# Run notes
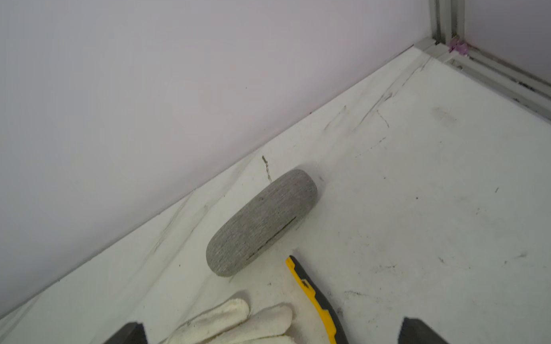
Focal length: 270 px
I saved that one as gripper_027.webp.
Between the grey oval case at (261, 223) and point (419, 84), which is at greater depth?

point (419, 84)

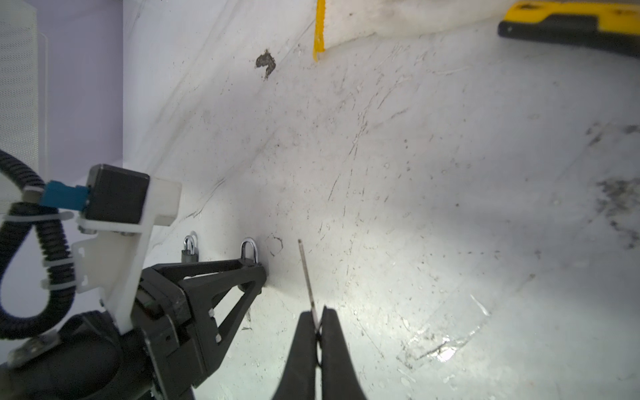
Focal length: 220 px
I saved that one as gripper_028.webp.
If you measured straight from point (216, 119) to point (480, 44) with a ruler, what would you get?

approx. 266 mm

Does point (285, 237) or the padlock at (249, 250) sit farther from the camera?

the padlock at (249, 250)

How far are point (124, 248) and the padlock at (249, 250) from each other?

approx. 115 mm

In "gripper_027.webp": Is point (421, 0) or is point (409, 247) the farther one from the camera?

point (421, 0)

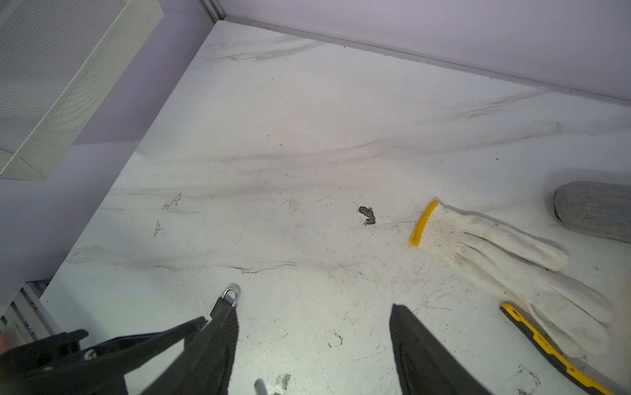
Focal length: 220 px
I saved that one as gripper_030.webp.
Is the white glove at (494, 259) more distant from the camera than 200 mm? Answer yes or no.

yes

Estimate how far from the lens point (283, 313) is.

approx. 329 mm

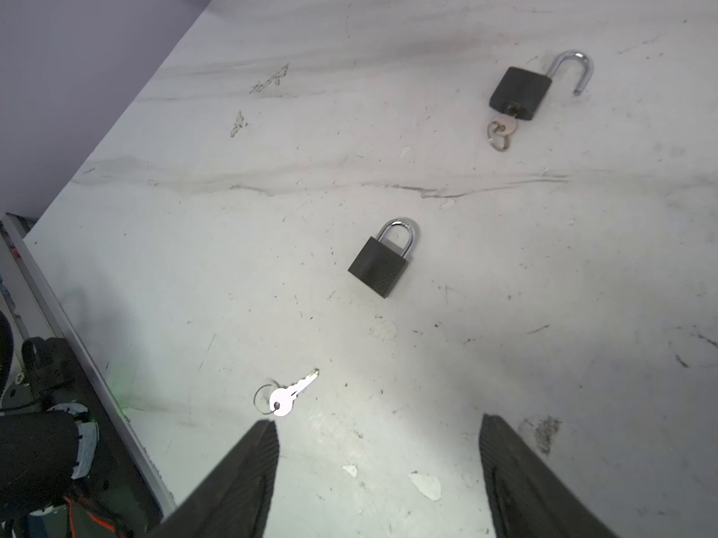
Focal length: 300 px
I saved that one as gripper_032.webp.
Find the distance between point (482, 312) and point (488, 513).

approx. 99 mm

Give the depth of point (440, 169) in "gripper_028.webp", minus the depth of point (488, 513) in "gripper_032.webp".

-26 mm

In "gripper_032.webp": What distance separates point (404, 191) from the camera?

approx. 223 mm

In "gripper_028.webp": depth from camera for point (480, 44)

approx. 121 mm

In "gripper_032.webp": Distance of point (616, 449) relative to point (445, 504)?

approx. 91 mm

